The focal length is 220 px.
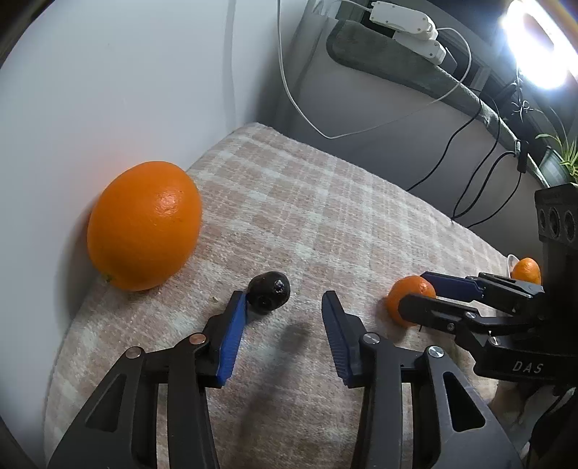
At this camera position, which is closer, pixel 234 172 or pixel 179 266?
pixel 179 266

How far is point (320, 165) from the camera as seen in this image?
235 millimetres

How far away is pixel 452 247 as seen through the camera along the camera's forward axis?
0.220 metres

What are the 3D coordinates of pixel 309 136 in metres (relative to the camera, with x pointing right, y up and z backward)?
(0.046, 0.196, -0.388)

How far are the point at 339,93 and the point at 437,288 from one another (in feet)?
1.099

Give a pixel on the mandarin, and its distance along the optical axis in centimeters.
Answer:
(398, 295), 13.4 centimeters

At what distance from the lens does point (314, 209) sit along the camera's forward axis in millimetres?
188

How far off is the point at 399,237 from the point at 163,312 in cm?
20.5

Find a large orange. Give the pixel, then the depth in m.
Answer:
[144, 225], 0.085 m

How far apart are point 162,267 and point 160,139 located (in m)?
0.091

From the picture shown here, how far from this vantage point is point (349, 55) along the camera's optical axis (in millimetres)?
252

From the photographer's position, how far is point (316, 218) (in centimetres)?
18.2

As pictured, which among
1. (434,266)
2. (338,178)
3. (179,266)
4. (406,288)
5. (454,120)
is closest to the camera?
(179,266)

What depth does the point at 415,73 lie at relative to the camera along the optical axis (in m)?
0.235

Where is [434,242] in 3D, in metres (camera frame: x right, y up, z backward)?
(0.168, -0.003, -0.210)

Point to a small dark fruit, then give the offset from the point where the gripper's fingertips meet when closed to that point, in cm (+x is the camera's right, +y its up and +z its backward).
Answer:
(269, 291), offset (-0.8, 0.8, 1.5)

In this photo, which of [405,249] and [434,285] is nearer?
[434,285]

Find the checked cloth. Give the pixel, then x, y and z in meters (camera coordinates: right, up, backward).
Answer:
[325,216], at (0.034, 0.020, -0.186)

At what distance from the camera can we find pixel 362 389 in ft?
0.340

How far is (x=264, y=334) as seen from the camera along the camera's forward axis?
0.115 meters

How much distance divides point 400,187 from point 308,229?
327 mm

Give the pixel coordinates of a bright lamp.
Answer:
(534, 47)
